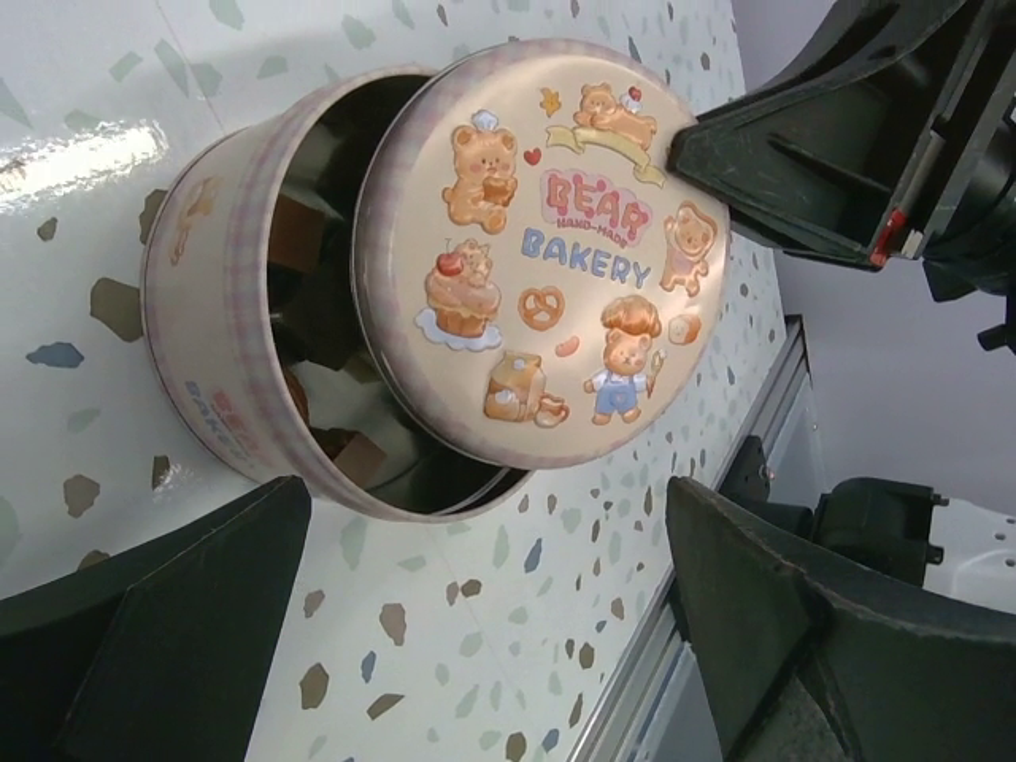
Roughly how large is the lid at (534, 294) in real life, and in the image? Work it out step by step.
Physical size: about 12.8 cm
Edge pixels: (513, 465), (566, 41)
Size in the image = sqrt((566 - 513)^2 + (465 - 41)^2) = 427 px
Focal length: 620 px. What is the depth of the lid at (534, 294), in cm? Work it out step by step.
Distance from the camera = focal length * physical size / size in the image = 620 * 12.8 / 427 = 18.6 cm
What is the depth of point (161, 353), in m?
0.174
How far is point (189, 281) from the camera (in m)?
0.156
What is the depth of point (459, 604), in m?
0.282
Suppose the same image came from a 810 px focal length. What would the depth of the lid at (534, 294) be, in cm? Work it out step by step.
Distance from the camera = focal length * physical size / size in the image = 810 * 12.8 / 427 = 24.3 cm
